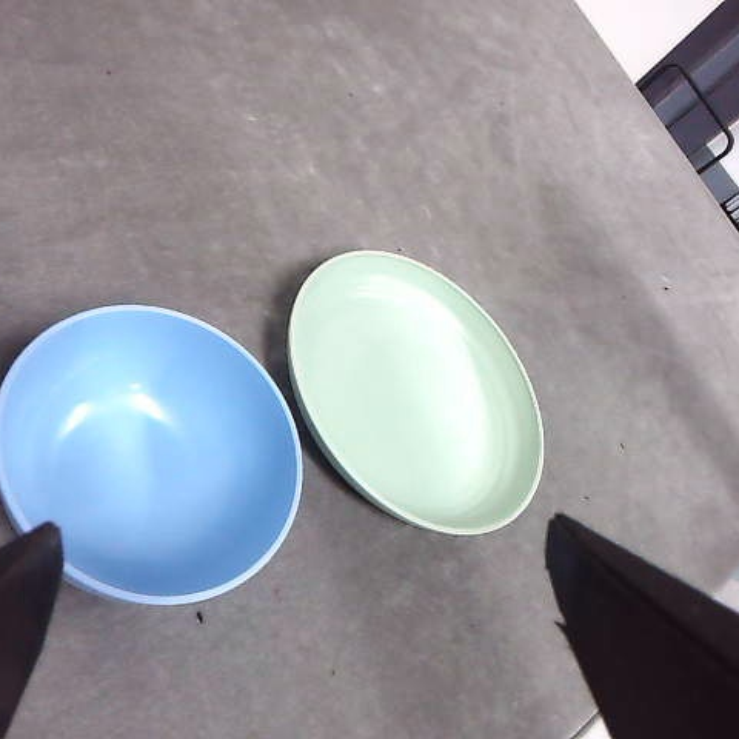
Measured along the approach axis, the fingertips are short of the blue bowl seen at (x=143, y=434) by 0.213m.
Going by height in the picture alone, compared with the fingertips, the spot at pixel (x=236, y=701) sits lower.
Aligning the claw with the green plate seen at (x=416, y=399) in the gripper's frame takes 0.071m to the right and 0.110m down.
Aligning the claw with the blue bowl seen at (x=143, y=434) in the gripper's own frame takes 0.083m to the left and 0.083m down.
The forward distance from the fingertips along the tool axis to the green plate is 0.323m.
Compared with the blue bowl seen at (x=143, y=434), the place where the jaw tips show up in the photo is lower.
